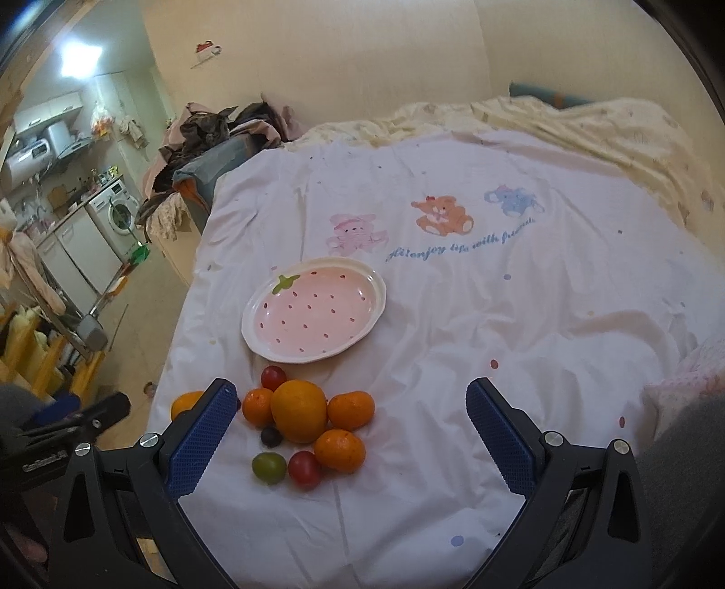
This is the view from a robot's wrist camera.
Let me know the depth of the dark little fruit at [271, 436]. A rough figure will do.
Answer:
Maybe 25 cm.
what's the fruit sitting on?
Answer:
a white sheet with cartoon animals
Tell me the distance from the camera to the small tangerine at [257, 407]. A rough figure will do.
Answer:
Roughly 26 cm from the viewpoint.
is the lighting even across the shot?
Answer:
No, the ceiling light at upper left is blown out while the corners and gripper are dark.
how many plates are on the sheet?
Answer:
There is one plate.
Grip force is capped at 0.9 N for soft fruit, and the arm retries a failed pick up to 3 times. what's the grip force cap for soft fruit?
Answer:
The cap is 0.9 N.
